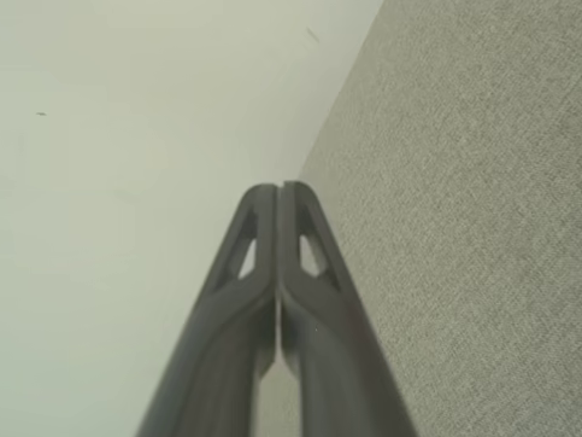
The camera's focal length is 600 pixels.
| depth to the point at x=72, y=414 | 36 inches |
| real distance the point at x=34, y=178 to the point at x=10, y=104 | 4 inches |
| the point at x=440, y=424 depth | 9 inches |
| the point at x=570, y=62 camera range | 9 inches |
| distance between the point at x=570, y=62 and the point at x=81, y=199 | 23 inches |
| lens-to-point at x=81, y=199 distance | 27 inches |
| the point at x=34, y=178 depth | 26 inches |
